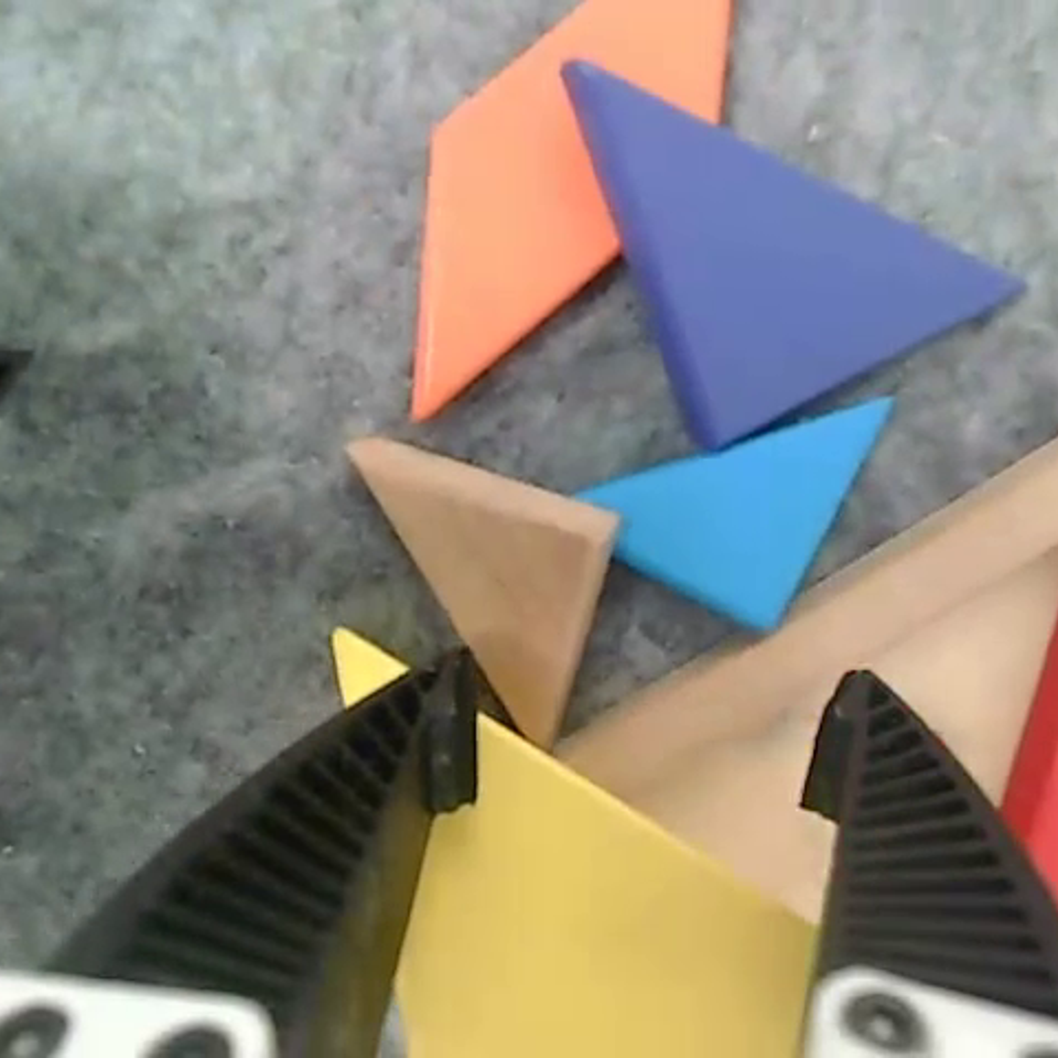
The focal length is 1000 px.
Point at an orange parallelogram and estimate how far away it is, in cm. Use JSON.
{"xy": [536, 208], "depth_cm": 13.2}
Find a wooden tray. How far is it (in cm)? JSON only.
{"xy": [922, 609], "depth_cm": 13.8}
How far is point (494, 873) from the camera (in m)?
0.124
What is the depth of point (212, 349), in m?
0.131
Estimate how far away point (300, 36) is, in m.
0.129
